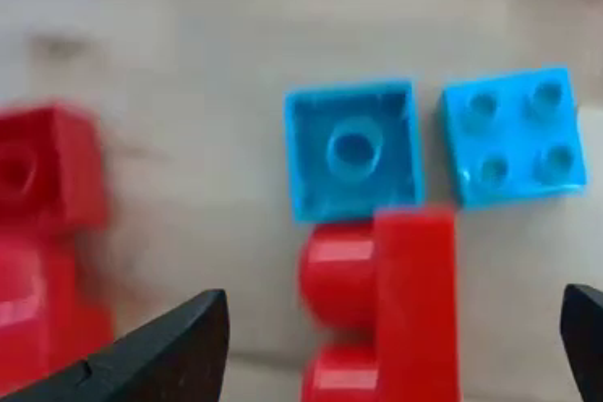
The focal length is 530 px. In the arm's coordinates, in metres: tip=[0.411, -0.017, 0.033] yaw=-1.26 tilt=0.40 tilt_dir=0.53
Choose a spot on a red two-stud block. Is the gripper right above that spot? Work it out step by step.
Red two-stud block: pixel (376, 268)
Spot straight below the gripper: (408, 313)
Offset right in the picture ≈ -0.007 m
Offset up in the picture ≈ 0.010 m
Picture right, in the arm's axes = (cos(yaw), sin(yaw)) = (cos(-1.26), sin(-1.26)) = (0.306, -0.952)
Picture up, in the arm's axes = (-sin(yaw), cos(yaw)) = (0.952, 0.306)
Move = offset right × picture right + offset up × picture up = -0.007 × (0.306, -0.952) + 0.010 × (0.952, 0.306) = (0.007, 0.010) m
Goal = tip + move = (0.411, -0.017) + (0.007, 0.010) = (0.418, -0.007) m
Distance to move = √(0.007² + 0.010²) = 0.012 m
Lined up (within 0.02 m)? 0.012 < 0.02, so yes
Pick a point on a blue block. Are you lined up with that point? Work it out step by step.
Blue block: pixel (350, 124)
Spot straight below the gripper: (408, 313)
Offset right in the picture ≈ -0.014 m
Offset up in the picture ≈ 0.045 m
Picture right, in the arm's axes = (cos(yaw), sin(yaw)) = (cos(-1.26), sin(-1.26)) = (0.306, -0.952)
Picture up, in the arm's axes = (-sin(yaw), cos(yaw)) = (0.952, 0.306)
Move = offset right × picture right + offset up × picture up = -0.014 × (0.306, -0.952) + 0.045 × (0.952, 0.306) = (0.039, 0.027) m
Goal = tip + move = (0.411, -0.017) + (0.039, 0.027) = (0.450, 0.010) m
Distance to move = √(0.039² + 0.027²) = 0.047 m
Lined up (within 0.02 m)? 0.047 ≥ 0.02, so no
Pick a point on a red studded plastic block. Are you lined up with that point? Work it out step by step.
Red studded plastic block: pixel (23, 154)
Spot straight below the gripper: (408, 313)
Offset right in the picture ≈ -0.098 m
Offset up in the picture ≈ 0.038 m
Picture right, in the arm's axes = (cos(yaw), sin(yaw)) = (cos(-1.26), sin(-1.26)) = (0.306, -0.952)
Picture up, in the arm's axes = (-sin(yaw), cos(yaw)) = (0.952, 0.306)
Move = offset right × picture right + offset up × picture up = -0.098 × (0.306, -0.952) + 0.038 × (0.952, 0.306) = (0.006, 0.105) m
Goal = tip + move = (0.411, -0.017) + (0.006, 0.105) = (0.417, 0.088) m
Distance to move = √(0.006² + 0.105²) = 0.105 m
Lined up (within 0.02 m)? 0.105 ≥ 0.02, so no
